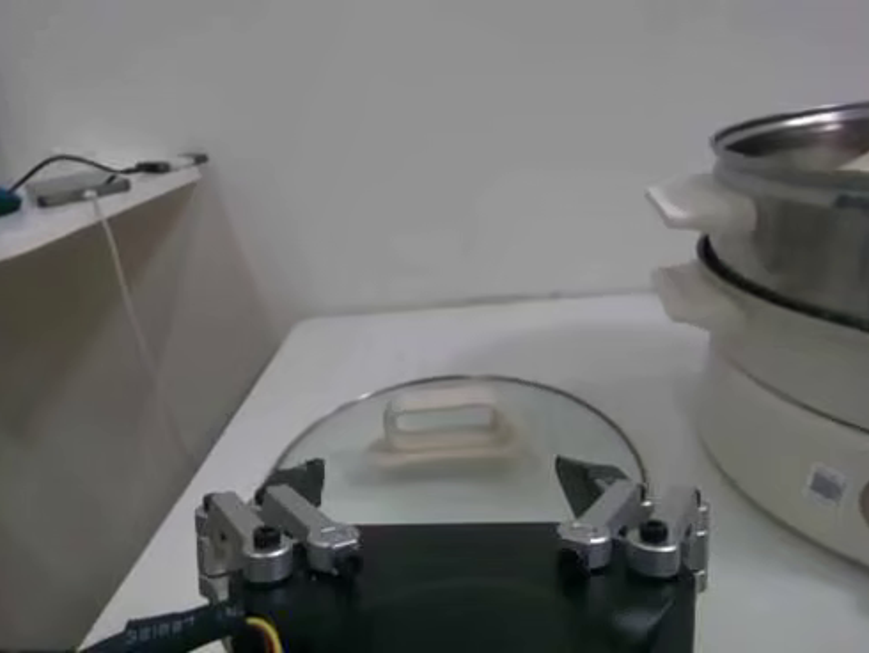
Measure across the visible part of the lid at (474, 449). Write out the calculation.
Physical size ≈ 27.6 cm
Edge pixels: (289, 449), (634, 449)
Apparent size = 634 - 289 = 345 px
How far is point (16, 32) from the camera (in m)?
0.69
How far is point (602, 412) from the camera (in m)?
0.49
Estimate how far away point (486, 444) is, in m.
0.42
